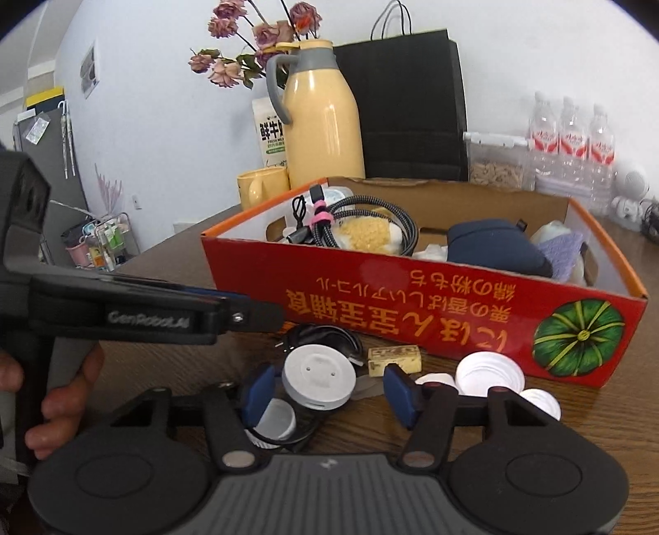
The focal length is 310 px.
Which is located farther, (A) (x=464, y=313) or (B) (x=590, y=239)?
(B) (x=590, y=239)

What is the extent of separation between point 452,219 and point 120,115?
1.699m

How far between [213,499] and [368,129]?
0.631 m

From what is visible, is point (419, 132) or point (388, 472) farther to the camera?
point (419, 132)

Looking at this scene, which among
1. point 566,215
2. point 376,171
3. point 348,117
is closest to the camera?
point 566,215

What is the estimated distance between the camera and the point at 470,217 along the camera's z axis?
0.342 metres

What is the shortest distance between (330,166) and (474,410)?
1.559 feet

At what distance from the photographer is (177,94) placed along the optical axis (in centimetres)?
87.1

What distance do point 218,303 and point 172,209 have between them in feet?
4.432

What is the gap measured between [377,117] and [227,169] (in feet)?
2.010

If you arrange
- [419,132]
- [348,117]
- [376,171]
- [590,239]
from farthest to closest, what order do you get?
[376,171] > [419,132] > [348,117] > [590,239]

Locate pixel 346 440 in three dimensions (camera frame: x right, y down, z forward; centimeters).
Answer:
(0.9, 7.6, 15.0)

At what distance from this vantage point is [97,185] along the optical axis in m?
1.625

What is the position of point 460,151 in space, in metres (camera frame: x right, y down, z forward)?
(0.232, -0.260, 0.468)

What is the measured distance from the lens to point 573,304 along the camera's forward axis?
0.124 meters

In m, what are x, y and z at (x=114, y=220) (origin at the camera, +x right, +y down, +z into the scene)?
(-1.277, -0.451, 1.446)

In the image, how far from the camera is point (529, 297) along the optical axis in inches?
5.40

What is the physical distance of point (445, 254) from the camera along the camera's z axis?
233 mm

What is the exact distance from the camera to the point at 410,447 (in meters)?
0.060

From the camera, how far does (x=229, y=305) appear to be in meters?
0.139

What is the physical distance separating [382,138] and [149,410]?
0.597 m

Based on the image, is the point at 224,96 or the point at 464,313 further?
the point at 224,96

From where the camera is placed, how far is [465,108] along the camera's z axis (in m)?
0.502
